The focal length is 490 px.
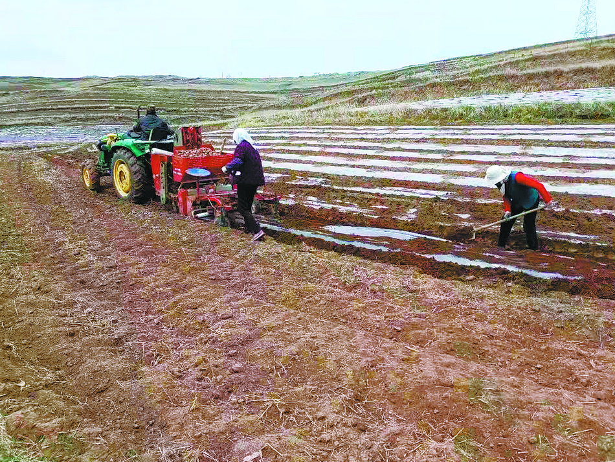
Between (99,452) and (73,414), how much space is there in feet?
1.41

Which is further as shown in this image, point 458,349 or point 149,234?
point 149,234

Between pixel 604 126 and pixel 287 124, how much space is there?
34.7 ft

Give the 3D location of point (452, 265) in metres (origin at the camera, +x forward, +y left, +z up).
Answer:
(5.58, -1.64, -0.39)

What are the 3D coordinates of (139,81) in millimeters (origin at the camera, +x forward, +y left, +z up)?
(49809, 17103, 15157)

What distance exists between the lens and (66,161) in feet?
48.1

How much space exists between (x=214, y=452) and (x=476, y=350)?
6.70 feet

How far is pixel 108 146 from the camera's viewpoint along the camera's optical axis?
9.41 metres

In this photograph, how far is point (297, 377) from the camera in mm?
3349

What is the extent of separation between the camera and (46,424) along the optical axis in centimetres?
289

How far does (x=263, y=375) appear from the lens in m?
3.39

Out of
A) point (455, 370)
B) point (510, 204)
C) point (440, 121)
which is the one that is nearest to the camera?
point (455, 370)

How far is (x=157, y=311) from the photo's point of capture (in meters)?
4.39

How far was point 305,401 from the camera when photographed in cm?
311

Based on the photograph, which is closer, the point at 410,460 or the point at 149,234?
the point at 410,460

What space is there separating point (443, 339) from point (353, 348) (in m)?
0.73

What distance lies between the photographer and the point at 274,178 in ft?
33.7

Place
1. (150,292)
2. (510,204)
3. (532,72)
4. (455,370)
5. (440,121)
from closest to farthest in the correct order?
(455,370), (150,292), (510,204), (440,121), (532,72)

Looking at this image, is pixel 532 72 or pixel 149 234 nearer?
pixel 149 234

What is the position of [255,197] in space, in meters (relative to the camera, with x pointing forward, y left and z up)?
(7.33, 0.78, 0.50)

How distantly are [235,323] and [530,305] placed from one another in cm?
260

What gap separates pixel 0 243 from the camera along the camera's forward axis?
628 centimetres

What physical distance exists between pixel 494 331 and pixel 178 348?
2499 millimetres
